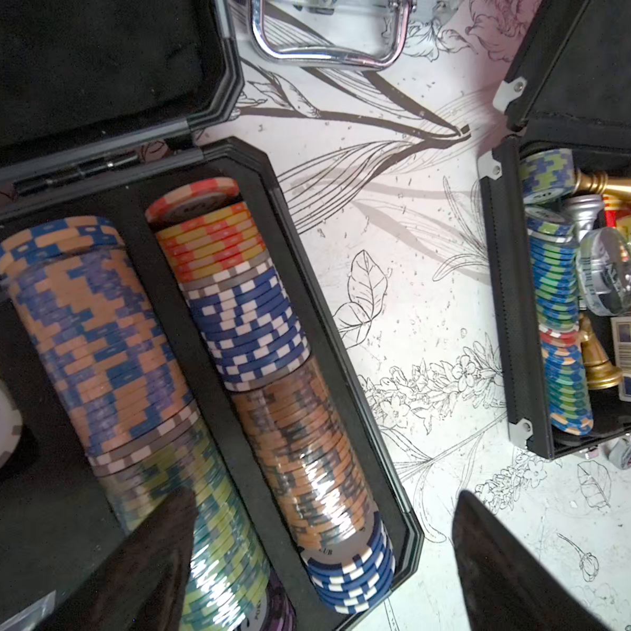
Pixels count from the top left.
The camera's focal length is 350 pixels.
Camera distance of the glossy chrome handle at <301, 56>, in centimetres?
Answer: 21.6 cm
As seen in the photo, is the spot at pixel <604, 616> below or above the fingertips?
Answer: below
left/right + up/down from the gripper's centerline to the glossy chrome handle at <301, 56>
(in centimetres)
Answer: 1.5 cm to the left; 12.0 cm up
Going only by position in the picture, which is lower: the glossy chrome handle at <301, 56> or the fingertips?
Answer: the fingertips
